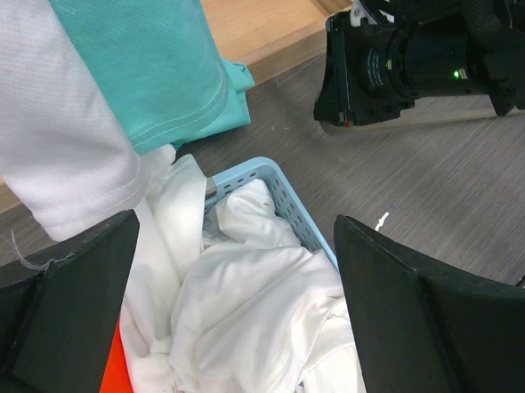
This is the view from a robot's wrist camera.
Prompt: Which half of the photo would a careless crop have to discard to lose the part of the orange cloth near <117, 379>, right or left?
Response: Left.

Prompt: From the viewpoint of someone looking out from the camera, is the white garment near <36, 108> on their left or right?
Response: Left.

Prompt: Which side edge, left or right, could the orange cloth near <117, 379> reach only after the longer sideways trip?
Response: Right.

